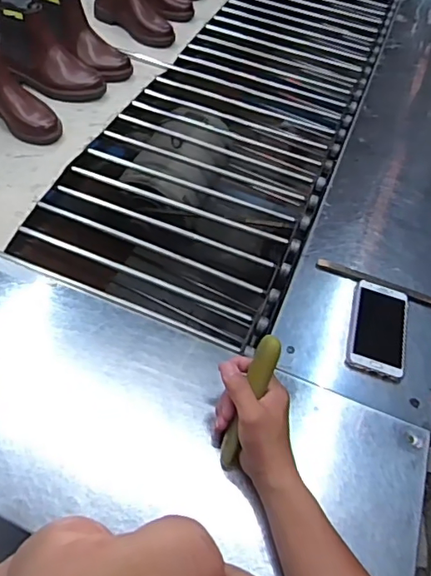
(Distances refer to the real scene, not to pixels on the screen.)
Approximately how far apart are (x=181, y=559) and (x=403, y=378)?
0.66 metres

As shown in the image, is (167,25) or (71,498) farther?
(167,25)

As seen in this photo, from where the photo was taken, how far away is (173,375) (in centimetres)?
68.5

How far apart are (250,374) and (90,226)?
1.413 feet

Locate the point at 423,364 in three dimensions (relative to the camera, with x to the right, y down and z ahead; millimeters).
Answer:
(288, 106, 754)

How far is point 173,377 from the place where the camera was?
68.4 cm

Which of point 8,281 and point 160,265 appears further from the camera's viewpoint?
point 160,265

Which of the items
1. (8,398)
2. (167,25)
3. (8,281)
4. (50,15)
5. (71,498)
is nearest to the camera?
(71,498)

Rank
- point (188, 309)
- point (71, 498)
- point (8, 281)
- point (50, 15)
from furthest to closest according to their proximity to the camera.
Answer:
point (50, 15) → point (188, 309) → point (8, 281) → point (71, 498)

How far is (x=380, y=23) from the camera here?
56.80 inches

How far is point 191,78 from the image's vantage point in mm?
1218

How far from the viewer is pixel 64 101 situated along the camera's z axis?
102.4 cm

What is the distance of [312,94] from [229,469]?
2.983ft

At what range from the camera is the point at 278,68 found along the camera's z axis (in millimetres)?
1278

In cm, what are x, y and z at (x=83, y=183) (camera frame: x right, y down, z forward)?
(-24.0, -19.0, 93.3)

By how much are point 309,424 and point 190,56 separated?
3.071 feet

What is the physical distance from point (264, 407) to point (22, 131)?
2.309 feet

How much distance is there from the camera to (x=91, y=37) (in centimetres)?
107.3

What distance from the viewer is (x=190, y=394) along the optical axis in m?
0.68

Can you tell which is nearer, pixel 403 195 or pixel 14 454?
pixel 14 454

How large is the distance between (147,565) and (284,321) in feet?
2.14

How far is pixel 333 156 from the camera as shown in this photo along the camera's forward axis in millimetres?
1044

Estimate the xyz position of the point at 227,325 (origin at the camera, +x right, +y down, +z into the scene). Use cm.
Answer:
(1.8, 5.8, 81.7)
